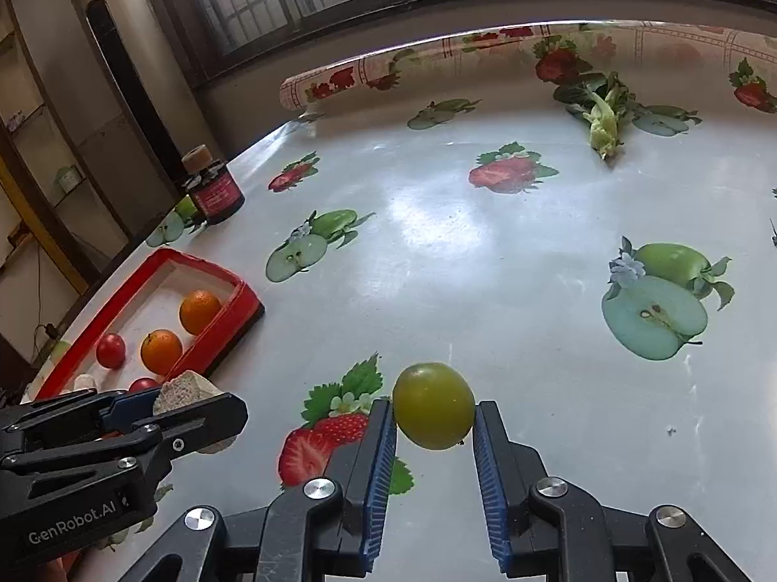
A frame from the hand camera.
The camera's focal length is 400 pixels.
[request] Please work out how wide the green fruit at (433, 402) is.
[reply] About 24 millimetres
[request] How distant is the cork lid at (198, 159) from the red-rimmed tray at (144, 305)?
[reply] About 173 millimetres
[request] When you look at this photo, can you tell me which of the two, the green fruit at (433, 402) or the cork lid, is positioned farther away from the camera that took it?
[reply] The cork lid
